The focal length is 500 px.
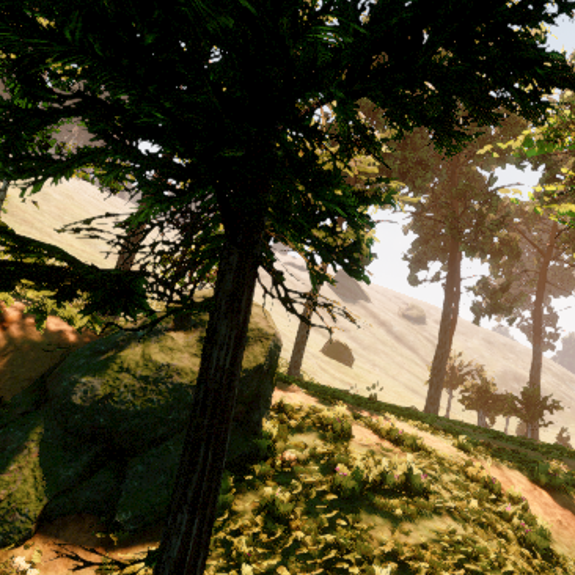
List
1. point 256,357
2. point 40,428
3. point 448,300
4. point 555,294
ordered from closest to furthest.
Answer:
point 40,428 < point 256,357 < point 448,300 < point 555,294

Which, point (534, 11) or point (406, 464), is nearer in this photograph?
point (534, 11)

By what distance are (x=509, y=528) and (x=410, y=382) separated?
2796 inches

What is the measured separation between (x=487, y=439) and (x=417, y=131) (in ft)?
64.3

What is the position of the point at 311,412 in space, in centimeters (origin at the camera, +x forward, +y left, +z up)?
(1122, -52, -276)

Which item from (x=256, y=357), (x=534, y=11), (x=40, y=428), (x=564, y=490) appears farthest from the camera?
(x=564, y=490)

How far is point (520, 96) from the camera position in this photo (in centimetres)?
497

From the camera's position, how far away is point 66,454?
813 centimetres

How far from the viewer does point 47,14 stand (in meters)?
2.81

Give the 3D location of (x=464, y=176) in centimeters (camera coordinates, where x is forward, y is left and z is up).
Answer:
(3713, -1297, 821)

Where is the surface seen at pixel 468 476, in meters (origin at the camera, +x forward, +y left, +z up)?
(10.80, -3.83, -4.00)

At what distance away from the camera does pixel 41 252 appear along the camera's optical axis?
16.4 feet

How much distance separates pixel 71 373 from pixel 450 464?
7942 mm

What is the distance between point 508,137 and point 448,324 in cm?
1252

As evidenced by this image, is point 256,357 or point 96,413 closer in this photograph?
point 96,413

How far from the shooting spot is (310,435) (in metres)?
10.2

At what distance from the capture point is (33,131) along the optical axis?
3288mm

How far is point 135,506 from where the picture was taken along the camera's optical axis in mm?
7560

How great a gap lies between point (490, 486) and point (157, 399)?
6922 mm

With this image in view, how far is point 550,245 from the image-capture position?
136 ft

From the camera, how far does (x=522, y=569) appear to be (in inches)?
293

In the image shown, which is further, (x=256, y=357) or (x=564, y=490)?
(x=564, y=490)

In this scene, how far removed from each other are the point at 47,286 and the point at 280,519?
17.5 feet
